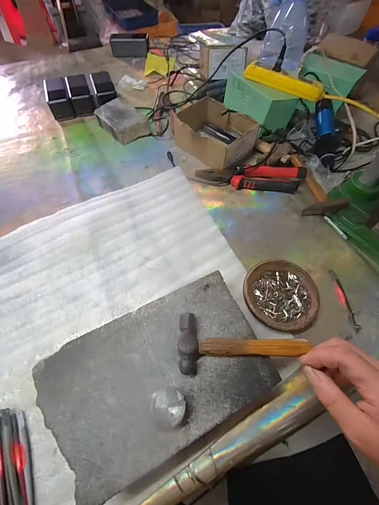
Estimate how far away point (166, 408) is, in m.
0.231
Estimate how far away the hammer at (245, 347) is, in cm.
27.2
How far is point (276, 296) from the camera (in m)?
0.360
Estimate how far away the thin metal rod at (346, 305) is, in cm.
37.4
